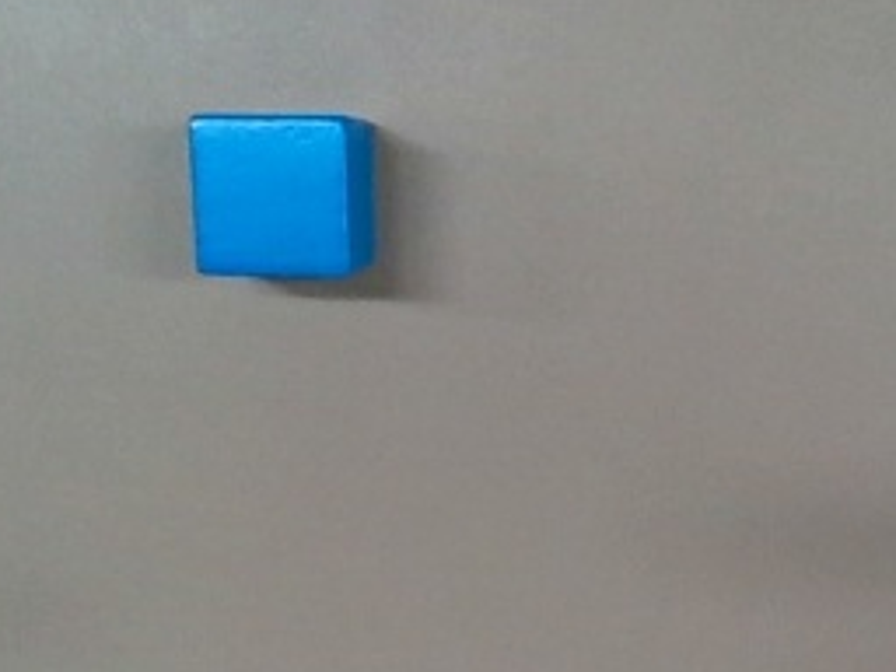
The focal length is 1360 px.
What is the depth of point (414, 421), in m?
0.489
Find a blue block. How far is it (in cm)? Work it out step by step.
Location: (285, 197)
Edges: (283, 113), (283, 281)
Apparent size = 281 - 113 = 168 px
Physical size ≈ 5.2 cm
Distance = focal length · physical size / apparent size = 1360 · 5.2 / 168 = 42.1 cm
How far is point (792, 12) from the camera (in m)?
0.451
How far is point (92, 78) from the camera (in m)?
0.462
